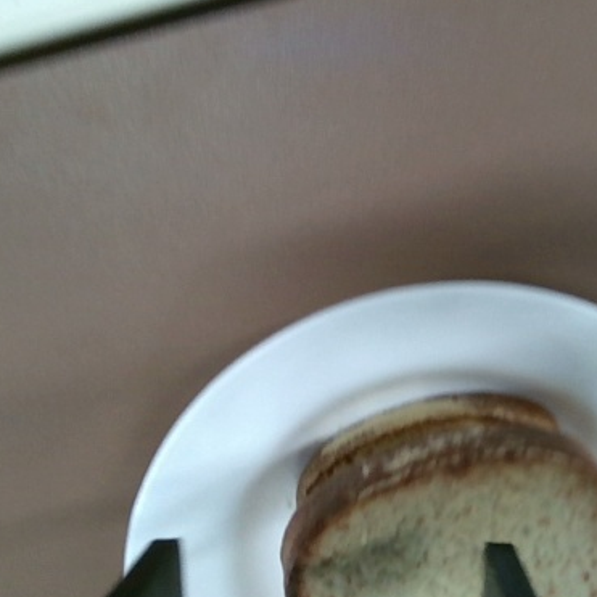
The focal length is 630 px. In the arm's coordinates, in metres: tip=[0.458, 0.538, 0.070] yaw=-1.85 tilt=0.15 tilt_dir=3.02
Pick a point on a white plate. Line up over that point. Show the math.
White plate: at (232, 467)
Spot straight below the gripper: (340, 522)
Error right in the picture ≈ -0.036 m
Error up in the picture ≈ 0.005 m
Picture right, in the arm's axes = (cos(yaw), sin(yaw)) = (cos(-1.85), sin(-1.85)) = (-0.276, -0.961)
Picture up, in the arm's axes = (-sin(yaw), cos(yaw)) = (0.961, -0.276)
Move = error right * picture right + error up * picture up = -0.036 * (-0.276, -0.961) + 0.005 * (0.961, -0.276) = (0.015, 0.033) m
New position = tip + move = (0.458, 0.538) + (0.015, 0.033) = (0.473, 0.571) m
Length of the move = sqrt(0.015^2 + 0.033^2) = 0.036 m
Lined up to begin with (within 0.02 m)? 0.036 >= 0.02, so no
